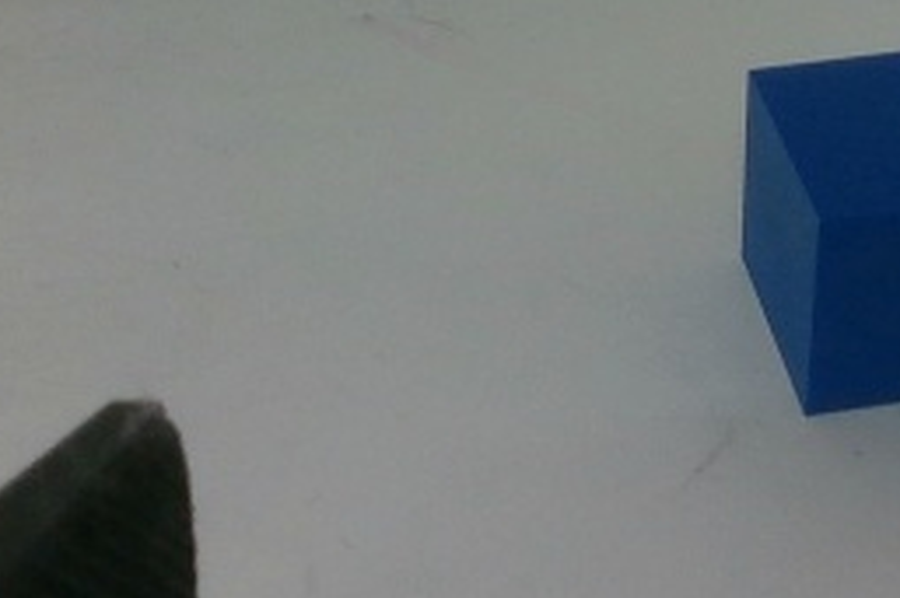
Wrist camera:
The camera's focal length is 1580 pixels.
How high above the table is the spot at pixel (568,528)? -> Around 0.0 in
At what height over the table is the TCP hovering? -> Around 5.5 in
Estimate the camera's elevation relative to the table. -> Around 9.2 in
